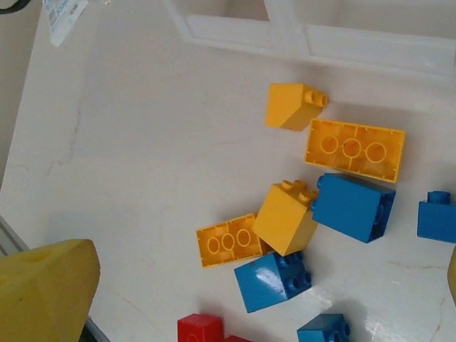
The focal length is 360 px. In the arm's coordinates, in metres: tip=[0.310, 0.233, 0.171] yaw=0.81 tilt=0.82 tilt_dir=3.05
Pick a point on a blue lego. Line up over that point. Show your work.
Blue lego: pixel (442, 221)
Going straight down, the gripper lands at: (412, 215)
Offset right in the image ≈ 0.022 m
Offset up in the image ≈ 0.000 m
Image right, in the arm's axes = (cos(yaw), sin(yaw)) = (cos(0.81), sin(0.81)) = (0.689, 0.724)
Image up, in the arm's axes = (-sin(yaw), cos(yaw)) = (-0.724, 0.689)
Move = offset right × image right + offset up × image up = 0.022 × (0.689, 0.724) + 0.000 × (-0.724, 0.689) = (0.015, 0.016) m
Goal = tip + move = (0.310, 0.233) + (0.015, 0.016) = (0.325, 0.249) m
Length of the move = √(0.015² + 0.016²) = 0.022 m
Lined up before the move (within 0.02 m)? 0.022 ≥ 0.02, so no
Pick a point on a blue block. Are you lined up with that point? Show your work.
Blue block: pixel (271, 280)
Going straight down, the gripper lands at: (412, 215)
Offset right in the image ≈ -0.087 m
Offset up in the image ≈ -0.045 m
Image right, in the arm's axes = (cos(yaw), sin(yaw)) = (cos(0.81), sin(0.81)) = (0.689, 0.724)
Image up, in the arm's axes = (-sin(yaw), cos(yaw)) = (-0.724, 0.689)
Move = offset right × image right + offset up × image up = -0.087 × (0.689, 0.724) + (-0.045) × (-0.724, 0.689) = (-0.027, -0.094) m
Goal = tip + move = (0.310, 0.233) + (-0.027, -0.094) = (0.283, 0.139) m
Length of the move = √((-0.027)² + (-0.094)²) = 0.098 m
Lined up (within 0.02 m)? 0.098 ≥ 0.02, so no
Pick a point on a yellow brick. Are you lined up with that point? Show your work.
Yellow brick: pixel (285, 225)
Going straight down, the gripper lands at: (412, 215)
Offset right in the image ≈ -0.075 m
Offset up in the image ≈ -0.008 m
Image right, in the arm's axes = (cos(yaw), sin(yaw)) = (cos(0.81), sin(0.81)) = (0.689, 0.724)
Image up, in the arm's axes = (-sin(yaw), cos(yaw)) = (-0.724, 0.689)
Move = offset right × image right + offset up × image up = -0.075 × (0.689, 0.724) + (-0.008) × (-0.724, 0.689) = (-0.046, -0.060) m
Goal = tip + move = (0.310, 0.233) + (-0.046, -0.060) = (0.264, 0.173) m
Length of the move = √((-0.046)² + (-0.060)²) = 0.076 m
Lined up (within 0.02 m)? 0.076 ≥ 0.02, so no
